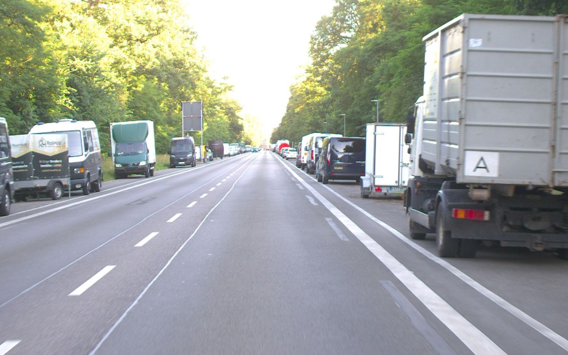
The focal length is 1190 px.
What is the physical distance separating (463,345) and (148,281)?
5167 millimetres

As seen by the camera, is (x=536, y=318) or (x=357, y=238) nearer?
(x=536, y=318)

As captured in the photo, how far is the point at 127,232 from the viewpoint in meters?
21.9

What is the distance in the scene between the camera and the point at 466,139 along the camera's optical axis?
14.8 metres

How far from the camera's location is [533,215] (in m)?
15.7

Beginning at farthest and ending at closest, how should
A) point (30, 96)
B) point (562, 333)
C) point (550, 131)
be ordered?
1. point (30, 96)
2. point (550, 131)
3. point (562, 333)

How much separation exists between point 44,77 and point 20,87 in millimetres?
6371

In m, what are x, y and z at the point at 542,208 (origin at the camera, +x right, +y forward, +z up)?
(3.40, 15.67, -0.40)

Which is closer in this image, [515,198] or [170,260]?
[515,198]

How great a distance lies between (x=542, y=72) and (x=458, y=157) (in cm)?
196

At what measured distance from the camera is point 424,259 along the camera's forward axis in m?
16.7

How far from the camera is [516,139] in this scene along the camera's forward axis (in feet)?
47.4

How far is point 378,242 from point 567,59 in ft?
19.9

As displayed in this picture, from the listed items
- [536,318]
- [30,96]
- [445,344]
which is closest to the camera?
[445,344]

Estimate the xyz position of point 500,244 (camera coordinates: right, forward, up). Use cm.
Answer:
(290, 1594, -89)

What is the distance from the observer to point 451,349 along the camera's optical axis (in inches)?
362

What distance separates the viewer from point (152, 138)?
223ft

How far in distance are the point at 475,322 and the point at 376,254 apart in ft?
21.2

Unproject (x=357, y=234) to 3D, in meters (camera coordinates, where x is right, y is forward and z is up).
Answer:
(1.30, 21.11, -1.00)

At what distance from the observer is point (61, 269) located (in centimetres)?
1540

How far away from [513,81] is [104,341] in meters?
6.94

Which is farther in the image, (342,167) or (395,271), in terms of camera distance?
(342,167)

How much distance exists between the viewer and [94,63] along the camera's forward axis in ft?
233
